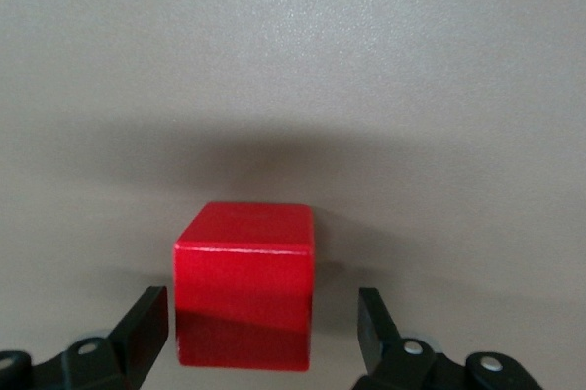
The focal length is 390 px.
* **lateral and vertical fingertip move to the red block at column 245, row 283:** Left by 0.2 in, up by 0.8 in
